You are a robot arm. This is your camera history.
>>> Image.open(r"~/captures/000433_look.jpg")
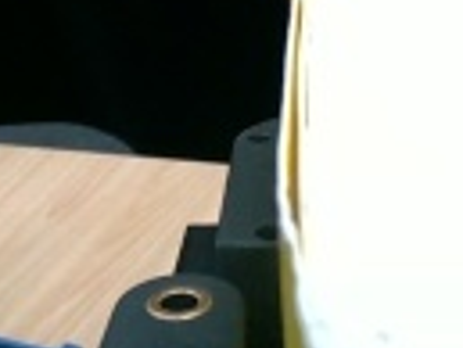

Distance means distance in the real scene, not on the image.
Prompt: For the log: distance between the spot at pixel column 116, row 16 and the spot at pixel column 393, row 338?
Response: Approximately 133.8 cm.

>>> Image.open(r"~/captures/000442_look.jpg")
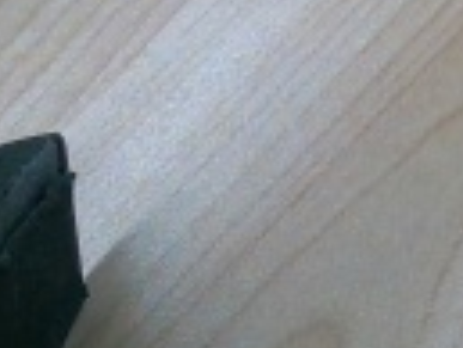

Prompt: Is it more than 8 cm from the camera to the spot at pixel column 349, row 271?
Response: yes

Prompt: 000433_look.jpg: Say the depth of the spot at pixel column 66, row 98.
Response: 150.3 cm from the camera.

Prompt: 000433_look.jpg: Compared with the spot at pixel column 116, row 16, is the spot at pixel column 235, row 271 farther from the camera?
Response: no

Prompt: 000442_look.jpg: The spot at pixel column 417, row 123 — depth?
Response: The camera is 11.2 cm from the spot at pixel column 417, row 123.

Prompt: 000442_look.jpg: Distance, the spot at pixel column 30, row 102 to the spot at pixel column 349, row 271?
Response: About 5.4 cm apart.

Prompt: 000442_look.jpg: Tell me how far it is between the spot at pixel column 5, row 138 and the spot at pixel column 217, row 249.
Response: 3.6 cm or so.

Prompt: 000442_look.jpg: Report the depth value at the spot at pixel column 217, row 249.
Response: 10.6 cm from the camera.

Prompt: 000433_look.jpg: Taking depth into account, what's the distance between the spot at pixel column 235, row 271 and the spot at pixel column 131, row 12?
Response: Roughly 127.3 cm in a straight line.

